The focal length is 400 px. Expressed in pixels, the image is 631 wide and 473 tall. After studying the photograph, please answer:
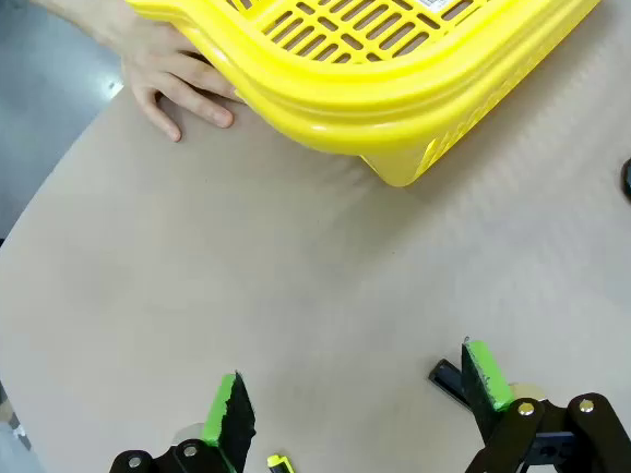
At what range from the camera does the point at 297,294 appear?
9.96 inches

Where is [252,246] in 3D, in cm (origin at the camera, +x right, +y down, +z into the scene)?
(-4.2, 0.7, 26.4)

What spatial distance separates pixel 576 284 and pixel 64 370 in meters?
0.409

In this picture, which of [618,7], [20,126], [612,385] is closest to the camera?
[612,385]

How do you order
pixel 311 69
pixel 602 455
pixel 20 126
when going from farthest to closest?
pixel 20 126, pixel 311 69, pixel 602 455

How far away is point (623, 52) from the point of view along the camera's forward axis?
22.0cm

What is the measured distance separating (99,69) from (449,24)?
176.3 centimetres

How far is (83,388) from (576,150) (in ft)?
1.402

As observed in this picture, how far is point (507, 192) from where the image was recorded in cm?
23.2

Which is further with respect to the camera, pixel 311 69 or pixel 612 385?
pixel 612 385

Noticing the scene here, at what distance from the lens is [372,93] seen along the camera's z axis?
106mm

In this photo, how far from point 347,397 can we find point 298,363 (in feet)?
0.126

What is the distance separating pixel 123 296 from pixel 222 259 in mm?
92

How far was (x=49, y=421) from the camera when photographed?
28.9 centimetres

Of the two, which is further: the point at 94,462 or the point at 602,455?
the point at 94,462

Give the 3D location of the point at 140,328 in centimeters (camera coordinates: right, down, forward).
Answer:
(-13.4, 7.0, 27.6)

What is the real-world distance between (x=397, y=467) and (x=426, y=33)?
0.302 meters

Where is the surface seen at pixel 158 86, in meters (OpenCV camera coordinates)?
(-0.121, -0.115, 0.274)

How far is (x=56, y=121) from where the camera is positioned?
152.6cm

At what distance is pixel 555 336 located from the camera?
0.700 ft

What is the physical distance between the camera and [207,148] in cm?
28.2

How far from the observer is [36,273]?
0.310m

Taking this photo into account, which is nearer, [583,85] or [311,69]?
[311,69]
